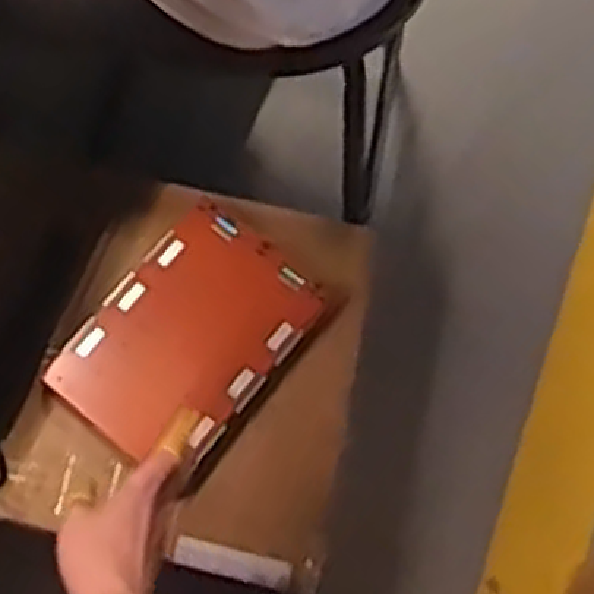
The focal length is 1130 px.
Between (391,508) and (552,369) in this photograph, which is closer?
(391,508)

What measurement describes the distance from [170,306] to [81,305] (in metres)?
0.10

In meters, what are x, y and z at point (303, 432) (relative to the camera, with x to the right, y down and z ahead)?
(0.004, 0.127, 1.115)

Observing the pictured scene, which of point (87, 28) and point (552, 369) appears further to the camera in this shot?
point (552, 369)

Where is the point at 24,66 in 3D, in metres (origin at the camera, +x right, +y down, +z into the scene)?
(-0.303, -0.256, 1.222)

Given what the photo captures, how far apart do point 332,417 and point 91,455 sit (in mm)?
233

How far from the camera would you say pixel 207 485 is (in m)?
1.09

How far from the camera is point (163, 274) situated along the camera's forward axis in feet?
3.64

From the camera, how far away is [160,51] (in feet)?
3.72

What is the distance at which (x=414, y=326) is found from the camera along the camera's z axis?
1.41 m

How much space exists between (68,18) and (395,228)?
20.09 inches

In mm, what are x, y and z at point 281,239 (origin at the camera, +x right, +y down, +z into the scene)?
(-16, -58, 1137)

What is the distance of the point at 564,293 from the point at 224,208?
1.586 feet

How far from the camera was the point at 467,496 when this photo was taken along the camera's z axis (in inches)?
51.18

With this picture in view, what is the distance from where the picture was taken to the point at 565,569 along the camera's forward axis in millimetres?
1285

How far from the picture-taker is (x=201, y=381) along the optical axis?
1.07 m

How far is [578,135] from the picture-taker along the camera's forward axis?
1.48 metres

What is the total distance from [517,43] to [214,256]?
0.63m

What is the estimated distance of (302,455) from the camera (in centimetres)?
110.7

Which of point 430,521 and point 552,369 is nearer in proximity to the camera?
point 430,521

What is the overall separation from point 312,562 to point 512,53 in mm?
776
